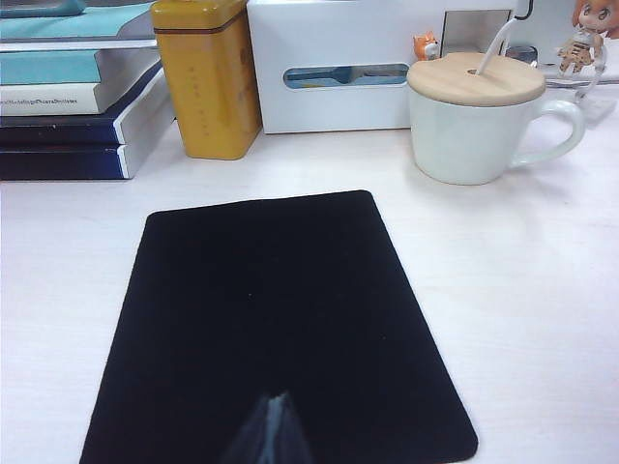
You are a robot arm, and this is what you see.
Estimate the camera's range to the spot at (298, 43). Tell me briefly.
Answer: About 39.7 centimetres.
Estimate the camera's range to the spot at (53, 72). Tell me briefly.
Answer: About 38.7 centimetres.
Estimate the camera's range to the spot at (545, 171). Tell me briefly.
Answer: About 38.6 centimetres.
